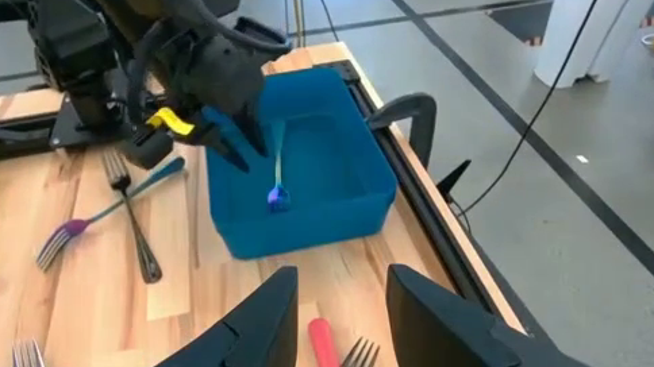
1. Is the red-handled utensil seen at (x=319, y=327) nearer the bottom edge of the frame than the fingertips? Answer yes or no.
Yes.
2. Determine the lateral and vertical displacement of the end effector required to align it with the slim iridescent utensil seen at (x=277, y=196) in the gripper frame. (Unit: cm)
The gripper should go 4.4 centimetres to the left and 11.2 centimetres down.
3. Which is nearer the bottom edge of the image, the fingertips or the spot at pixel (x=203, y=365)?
The spot at pixel (x=203, y=365) is closer to the bottom edge than the fingertips.
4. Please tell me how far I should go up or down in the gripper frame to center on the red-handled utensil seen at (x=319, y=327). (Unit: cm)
The up/down move of the end effector in its own frame that lines it up with the red-handled utensil seen at (x=319, y=327) is 18.2 centimetres down.
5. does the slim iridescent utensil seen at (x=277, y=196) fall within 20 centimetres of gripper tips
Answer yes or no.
no
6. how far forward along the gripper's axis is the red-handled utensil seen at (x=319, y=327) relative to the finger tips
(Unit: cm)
Roughly 23.1 centimetres ahead of the tips.
